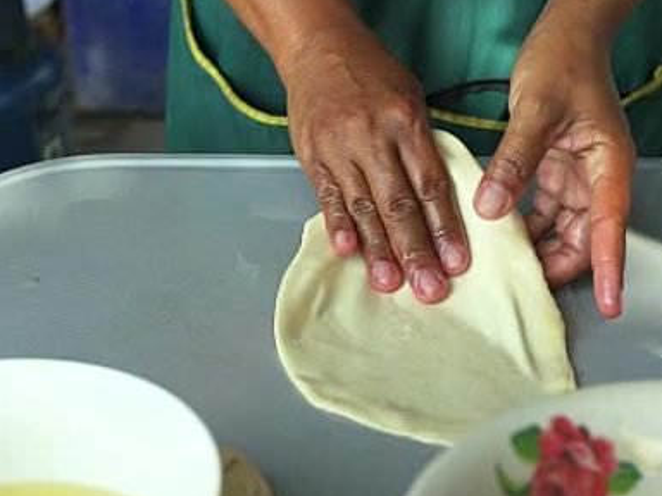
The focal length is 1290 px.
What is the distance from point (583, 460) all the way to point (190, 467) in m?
0.13

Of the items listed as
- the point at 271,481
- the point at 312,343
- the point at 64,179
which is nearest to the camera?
the point at 271,481

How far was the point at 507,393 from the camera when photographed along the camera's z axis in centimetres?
64

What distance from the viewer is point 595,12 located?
0.79 metres

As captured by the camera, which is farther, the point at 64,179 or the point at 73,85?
the point at 73,85

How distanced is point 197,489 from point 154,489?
3cm

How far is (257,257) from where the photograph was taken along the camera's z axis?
0.75 meters

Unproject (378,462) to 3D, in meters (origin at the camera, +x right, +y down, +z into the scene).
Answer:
(0.02, 0.10, 0.58)

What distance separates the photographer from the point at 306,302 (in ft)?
2.27

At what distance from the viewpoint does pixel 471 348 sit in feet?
2.23

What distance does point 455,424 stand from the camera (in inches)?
24.0

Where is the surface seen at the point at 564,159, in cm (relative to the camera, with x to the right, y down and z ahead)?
(14, -5, 76)

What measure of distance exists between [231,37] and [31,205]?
0.71 feet

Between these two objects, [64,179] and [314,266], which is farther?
[64,179]

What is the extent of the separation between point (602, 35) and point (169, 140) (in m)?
0.39

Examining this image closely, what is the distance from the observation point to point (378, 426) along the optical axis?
60 cm

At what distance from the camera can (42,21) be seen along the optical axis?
2.45 metres

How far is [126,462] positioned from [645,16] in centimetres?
62

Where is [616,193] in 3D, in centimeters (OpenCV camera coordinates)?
(16, -3, 71)

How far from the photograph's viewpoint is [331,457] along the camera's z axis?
584 mm

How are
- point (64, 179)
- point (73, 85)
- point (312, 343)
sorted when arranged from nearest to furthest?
point (312, 343), point (64, 179), point (73, 85)

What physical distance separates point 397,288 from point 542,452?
0.29 meters

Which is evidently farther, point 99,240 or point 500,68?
point 500,68
